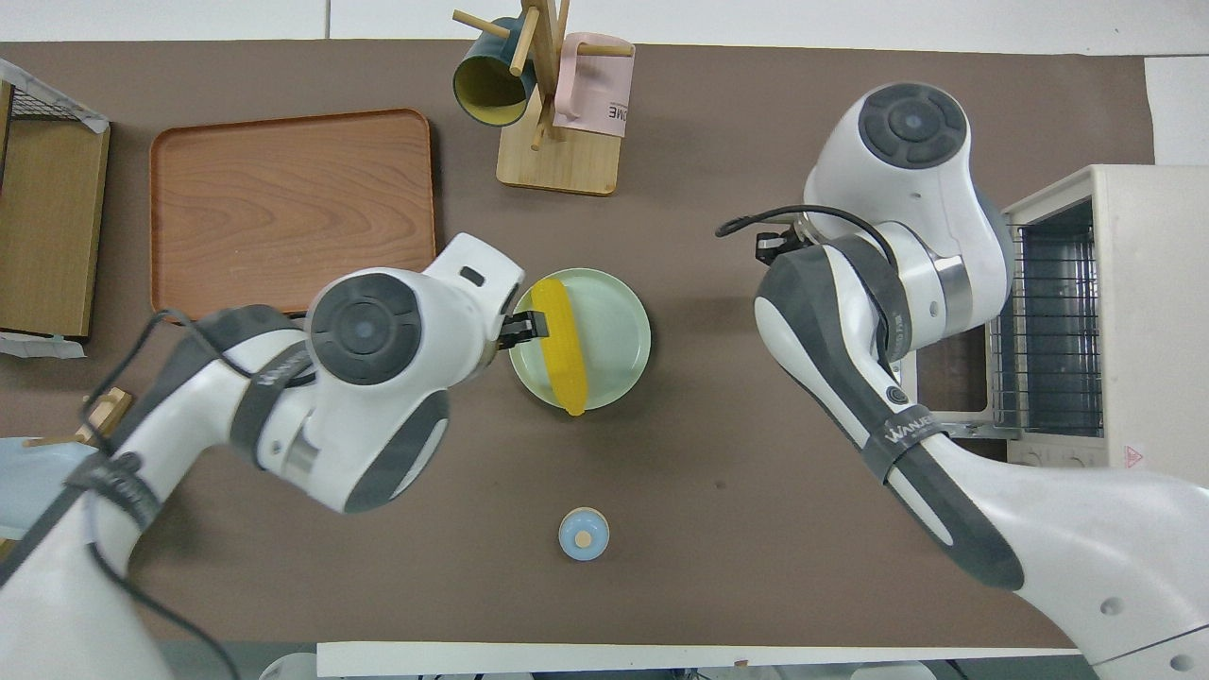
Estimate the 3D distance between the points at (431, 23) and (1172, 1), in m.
1.019
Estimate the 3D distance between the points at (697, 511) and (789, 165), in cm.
47.8
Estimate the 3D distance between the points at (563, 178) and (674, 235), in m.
0.167
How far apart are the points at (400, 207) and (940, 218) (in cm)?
65.9
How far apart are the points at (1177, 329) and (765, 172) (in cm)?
47.6
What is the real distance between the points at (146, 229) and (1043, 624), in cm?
126.7
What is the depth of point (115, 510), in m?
0.374
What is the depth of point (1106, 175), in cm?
67.1
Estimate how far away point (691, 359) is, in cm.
85.0
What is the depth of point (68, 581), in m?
0.345
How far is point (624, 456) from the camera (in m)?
0.838
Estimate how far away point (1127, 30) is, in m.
0.891
